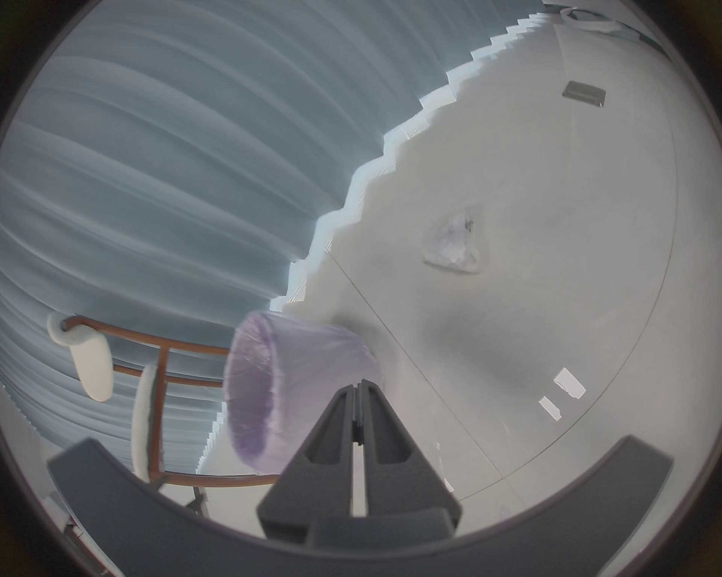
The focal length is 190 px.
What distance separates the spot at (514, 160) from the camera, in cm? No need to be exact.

It's roughly 28 cm from the lens.

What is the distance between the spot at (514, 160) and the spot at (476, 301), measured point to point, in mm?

The distance is about 303 mm.

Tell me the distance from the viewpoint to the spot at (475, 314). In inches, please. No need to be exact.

That's 11 in.

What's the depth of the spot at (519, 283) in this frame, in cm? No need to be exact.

Estimated at 25 cm.

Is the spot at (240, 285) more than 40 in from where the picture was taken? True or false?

false

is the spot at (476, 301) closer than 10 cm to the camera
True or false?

false

